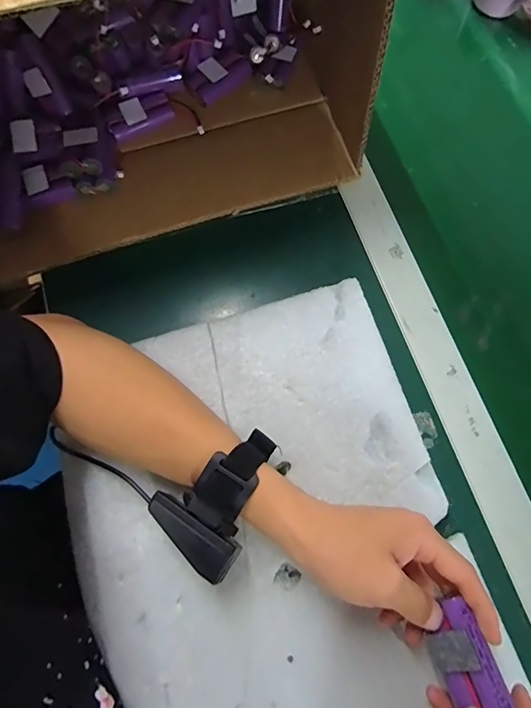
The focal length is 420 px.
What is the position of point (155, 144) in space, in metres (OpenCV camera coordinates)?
(-0.112, -0.217, 0.427)

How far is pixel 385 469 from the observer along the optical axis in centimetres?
33.2

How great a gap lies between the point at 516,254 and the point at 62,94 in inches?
21.30

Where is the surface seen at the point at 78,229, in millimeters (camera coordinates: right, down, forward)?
(-181, -122, 412)

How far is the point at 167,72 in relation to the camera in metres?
0.421

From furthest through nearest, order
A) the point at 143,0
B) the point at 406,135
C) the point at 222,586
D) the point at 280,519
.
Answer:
the point at 406,135
the point at 143,0
the point at 222,586
the point at 280,519

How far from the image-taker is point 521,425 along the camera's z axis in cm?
44.1

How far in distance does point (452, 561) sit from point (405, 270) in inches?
9.62

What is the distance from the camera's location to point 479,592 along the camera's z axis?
254 millimetres

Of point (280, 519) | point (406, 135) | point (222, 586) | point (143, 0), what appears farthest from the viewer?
point (406, 135)

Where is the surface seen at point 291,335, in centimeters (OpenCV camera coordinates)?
(2.4, -1.7, 36.0)

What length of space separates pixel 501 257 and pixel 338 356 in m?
0.324

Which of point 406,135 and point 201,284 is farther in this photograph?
point 406,135

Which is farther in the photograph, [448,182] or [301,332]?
[448,182]

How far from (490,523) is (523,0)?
1.847 ft

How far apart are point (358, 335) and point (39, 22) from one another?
0.382 m

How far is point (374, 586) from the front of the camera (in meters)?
0.244

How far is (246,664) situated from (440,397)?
0.814 feet

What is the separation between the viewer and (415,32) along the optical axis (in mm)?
504

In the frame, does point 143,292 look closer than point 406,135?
Yes

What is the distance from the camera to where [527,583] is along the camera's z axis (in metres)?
0.313

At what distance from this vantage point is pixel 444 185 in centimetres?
55.7

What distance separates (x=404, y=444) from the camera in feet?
1.098
